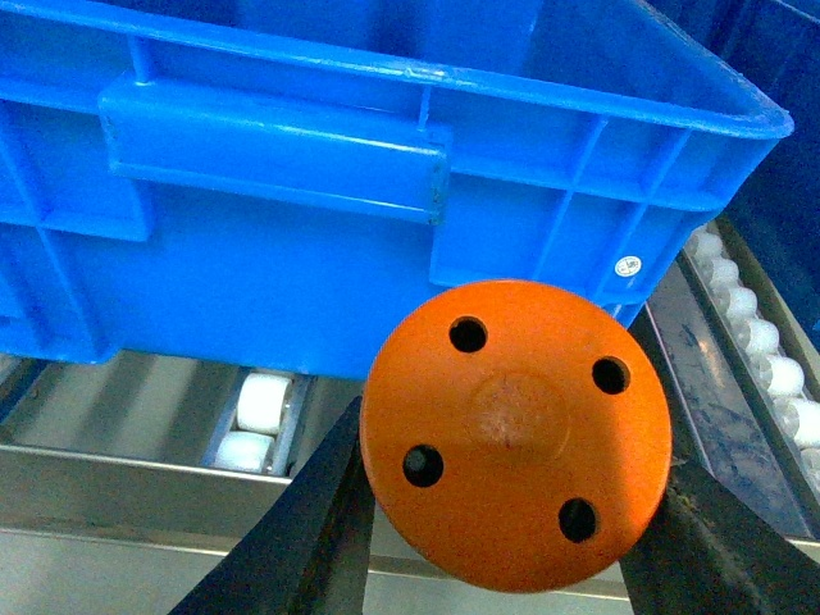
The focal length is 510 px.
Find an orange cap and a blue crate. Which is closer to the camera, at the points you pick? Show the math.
Orange cap: at (515, 432), depth ≈ 7.1 cm
Blue crate: at (322, 192), depth ≈ 15.0 cm
Compare the depths: 7.1 < 15.0
Closer: orange cap
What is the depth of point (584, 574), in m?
0.069
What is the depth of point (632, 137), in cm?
15.8
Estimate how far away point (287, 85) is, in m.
0.144
